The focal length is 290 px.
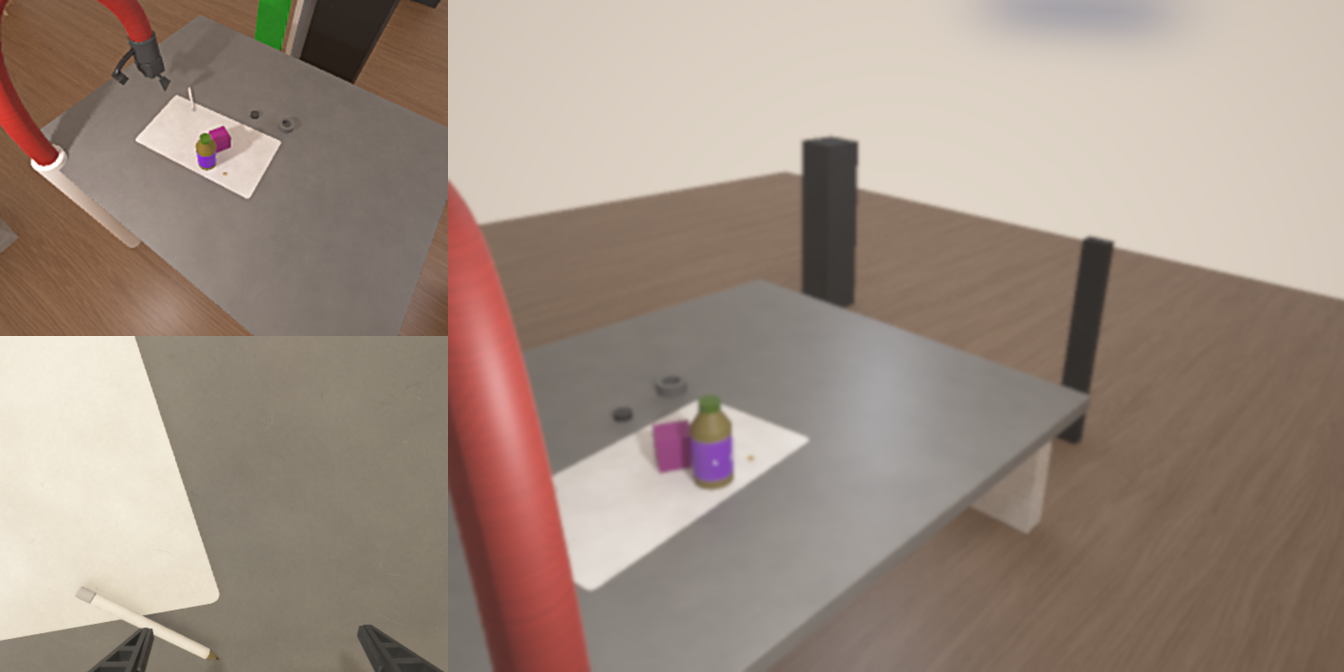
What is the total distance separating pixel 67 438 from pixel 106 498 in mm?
40

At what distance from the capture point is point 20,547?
0.198 metres

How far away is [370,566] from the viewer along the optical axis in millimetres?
199

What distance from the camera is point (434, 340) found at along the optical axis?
141mm

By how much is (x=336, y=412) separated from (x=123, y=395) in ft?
0.378

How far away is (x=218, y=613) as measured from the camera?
221mm

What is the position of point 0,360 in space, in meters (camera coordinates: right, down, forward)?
(-0.114, -0.074, 0.148)

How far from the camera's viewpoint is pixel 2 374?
0.151 m

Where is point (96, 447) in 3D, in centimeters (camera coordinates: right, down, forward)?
(-7.4, -3.2, 16.7)

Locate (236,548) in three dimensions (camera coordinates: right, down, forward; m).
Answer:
(0.008, 0.030, 0.195)

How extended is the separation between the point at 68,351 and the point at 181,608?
0.589ft

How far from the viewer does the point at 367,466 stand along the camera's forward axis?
0.553 ft

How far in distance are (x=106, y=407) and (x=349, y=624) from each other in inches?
8.92

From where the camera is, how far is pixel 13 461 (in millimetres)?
171

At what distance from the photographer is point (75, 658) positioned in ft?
0.808

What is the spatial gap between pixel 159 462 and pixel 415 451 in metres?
0.148

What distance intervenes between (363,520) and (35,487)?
8.12 inches

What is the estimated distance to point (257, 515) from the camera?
0.184m
